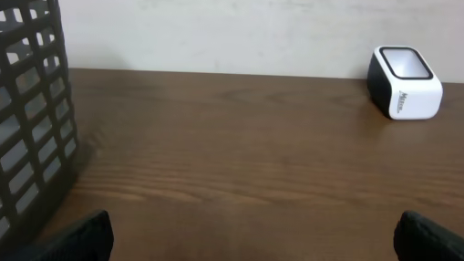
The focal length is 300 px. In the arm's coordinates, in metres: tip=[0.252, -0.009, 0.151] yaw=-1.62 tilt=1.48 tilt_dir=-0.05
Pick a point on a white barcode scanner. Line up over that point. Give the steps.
White barcode scanner: pixel (406, 88)
Going straight down, the gripper lands: below the picture
Error right in the picture ≈ 0.245 m
Error up in the picture ≈ 0.357 m
Picture right, in the arm's axes = (cos(yaw), sin(yaw)) = (cos(-1.62), sin(-1.62)) = (-0.049, -0.999)
Picture up, in the arm's axes = (-sin(yaw), cos(yaw)) = (0.999, -0.049)
Move = error right · picture right + error up · picture up = 0.245 · (-0.049, -0.999) + 0.357 · (0.999, -0.049) = (0.345, -0.262) m
Goal = tip + move = (0.252, -0.009) + (0.345, -0.262) = (0.597, -0.271) m
Length of the move = √(0.345² + (-0.262)²) = 0.433 m
Lined up before the move (within 0.02 m)? 0.433 ≥ 0.02, so no
